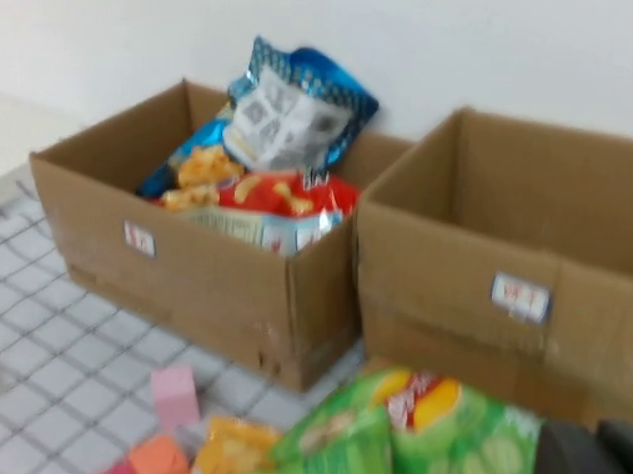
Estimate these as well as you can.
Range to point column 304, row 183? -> 27in.
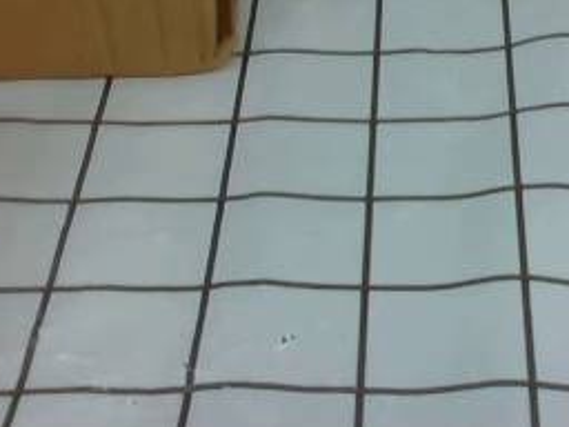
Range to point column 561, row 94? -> 18in.
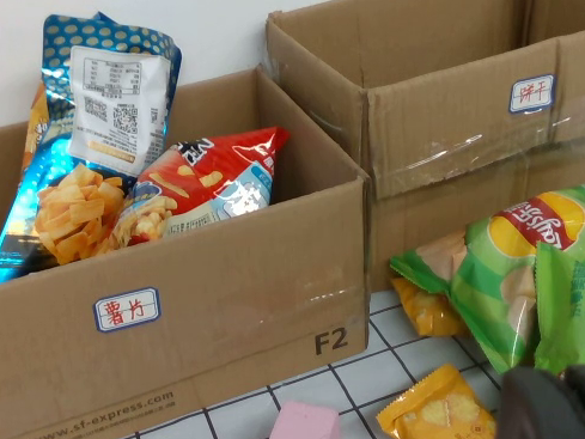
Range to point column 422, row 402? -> 18in.
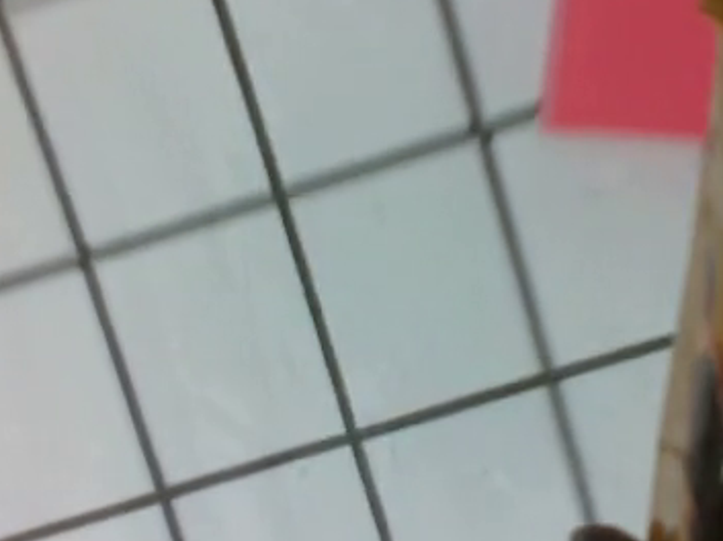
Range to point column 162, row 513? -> 10in.
